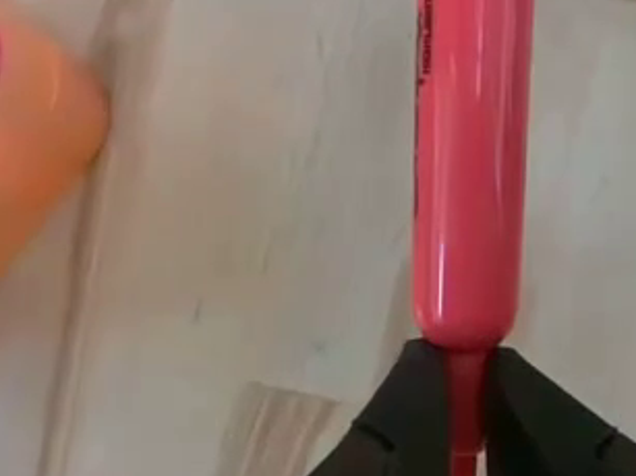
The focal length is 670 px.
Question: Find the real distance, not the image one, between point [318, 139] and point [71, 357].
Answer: 10.5 centimeters

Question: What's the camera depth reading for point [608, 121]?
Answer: 19.8 centimeters

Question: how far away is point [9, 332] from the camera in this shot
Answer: 22.9 centimeters

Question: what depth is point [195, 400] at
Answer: 21.9 centimeters

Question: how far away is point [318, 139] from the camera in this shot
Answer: 21.3 centimeters

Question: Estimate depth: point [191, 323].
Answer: 21.9 centimeters

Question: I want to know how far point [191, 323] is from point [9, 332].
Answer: 5.9 centimeters

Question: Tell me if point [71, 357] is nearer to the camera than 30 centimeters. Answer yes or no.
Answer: yes

